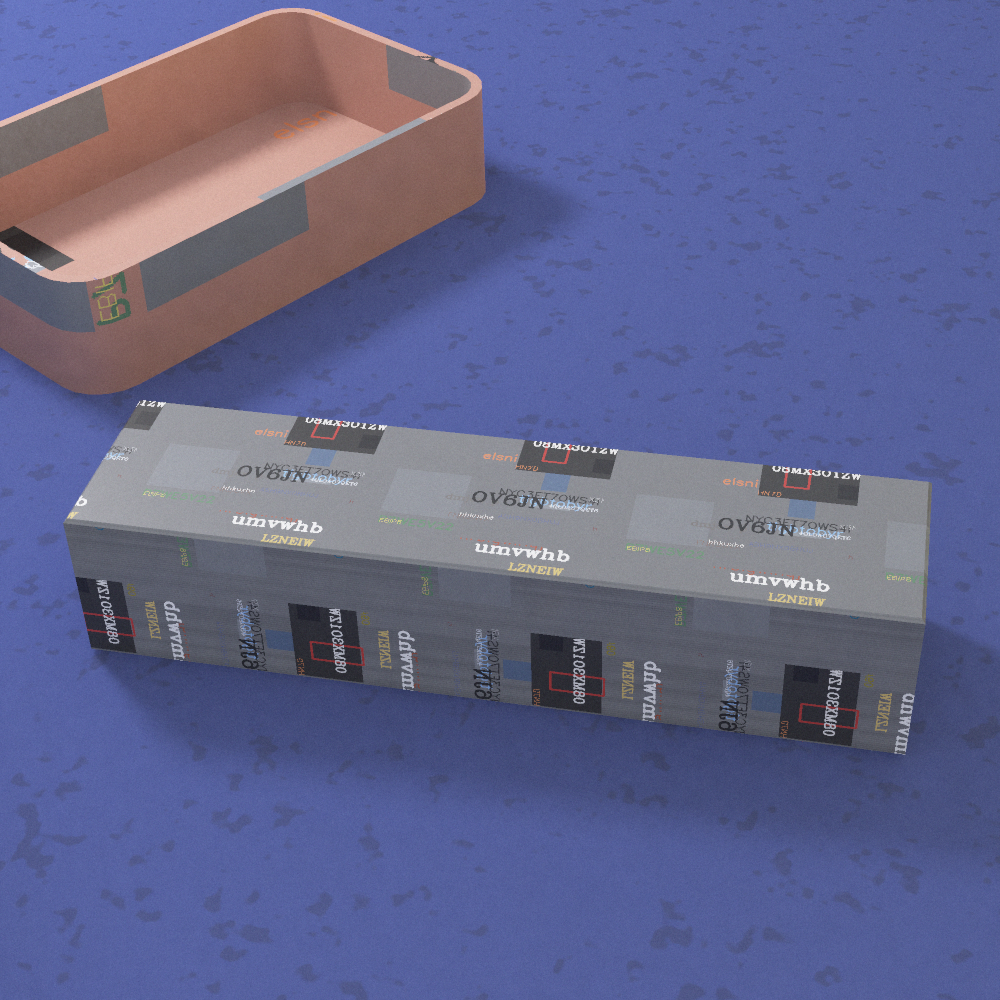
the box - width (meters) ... 0.056
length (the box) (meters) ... 0.175
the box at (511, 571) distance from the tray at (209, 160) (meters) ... 0.261
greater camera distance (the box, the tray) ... tray
